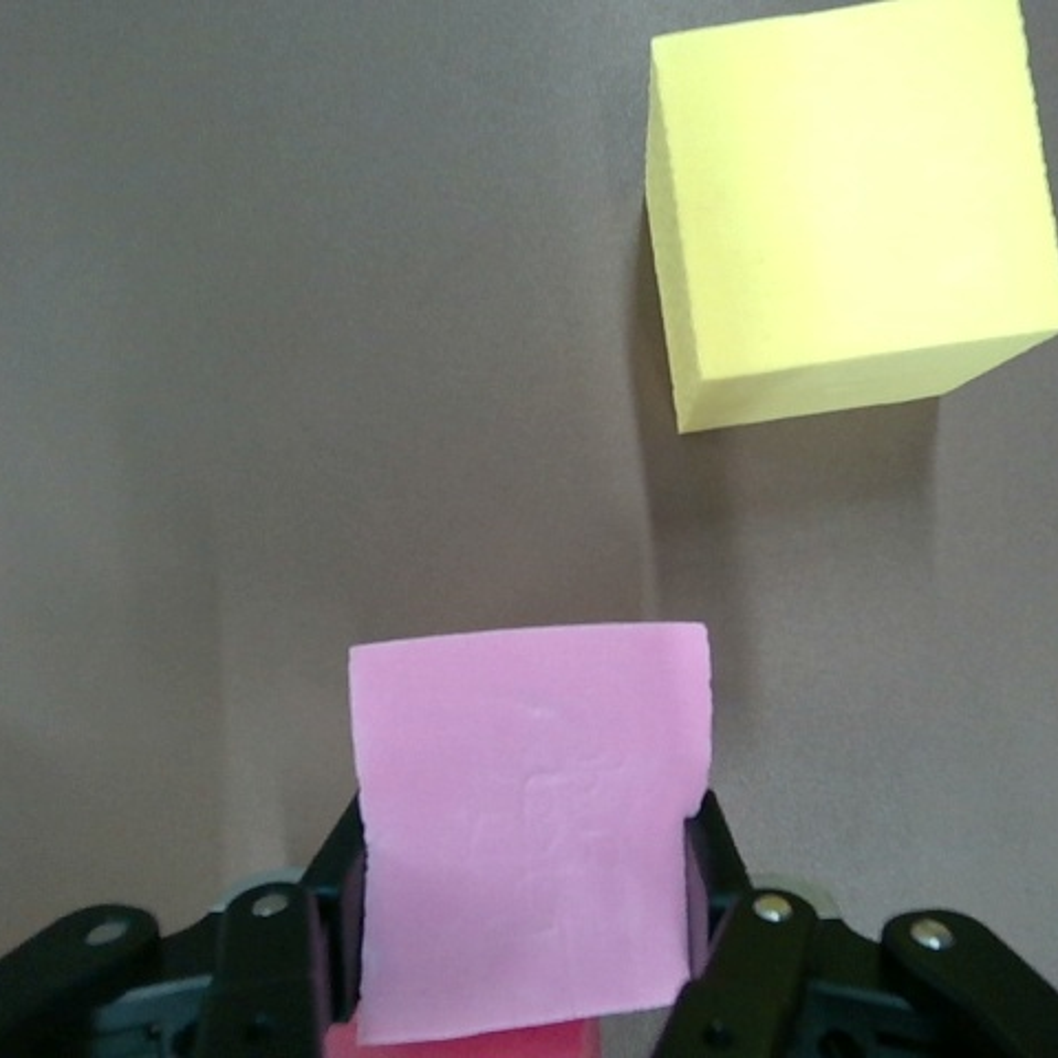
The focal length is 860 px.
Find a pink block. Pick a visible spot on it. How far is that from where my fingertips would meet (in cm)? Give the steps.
Where the fingertips would meet: pixel (537, 861), depth ≈ 16.4 cm
Pink block: pixel (532, 761), depth ≈ 14.0 cm
Ahead = object depth − fingertip depth = 14.0 − 16.4 = -2.4 cm
Right of the fingertips ≈ 0.1 cm
Down from the fingertips ≈ -2.6 cm
Distance = √(ahead² + right² + down²) = √((-2.4)² + 0.1² + (-2.6)²) = 3.5 cm
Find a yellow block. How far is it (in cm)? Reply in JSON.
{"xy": [851, 214], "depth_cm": 14.2}
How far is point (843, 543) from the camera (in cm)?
20.0
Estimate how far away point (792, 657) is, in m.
0.199
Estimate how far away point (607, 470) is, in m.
0.202
